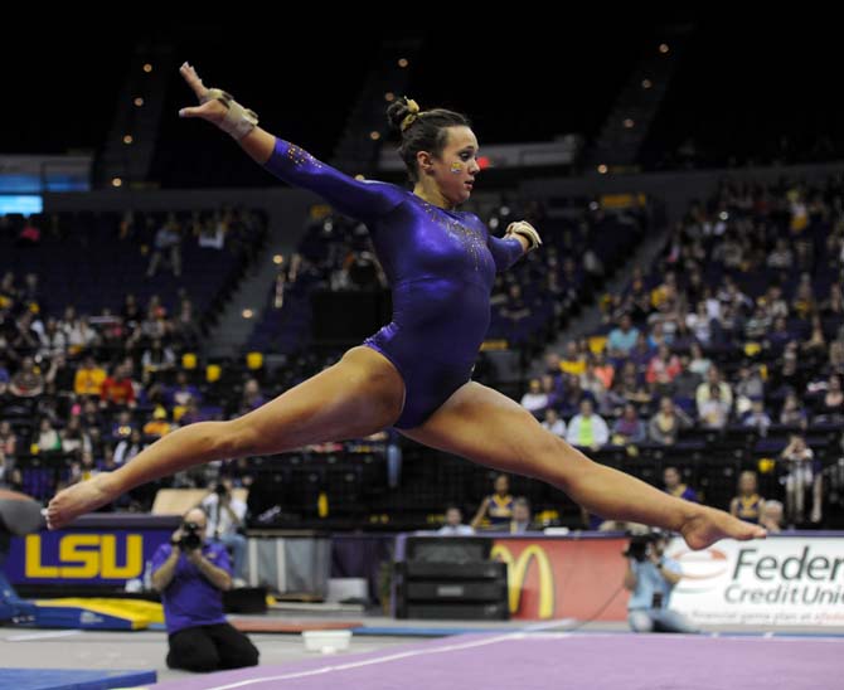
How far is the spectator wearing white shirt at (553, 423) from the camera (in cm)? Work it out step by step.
Opposite edges: (544, 414), (566, 431)
Real span ≈ 31.3 cm
Apparent span = √((566 - 544)² + (431 - 414)²) = 28 px
Focal length ≈ 1370 px
Distance = focal length · real span / apparent span = 1370 · 31.3 / 28 = 1531.5 cm
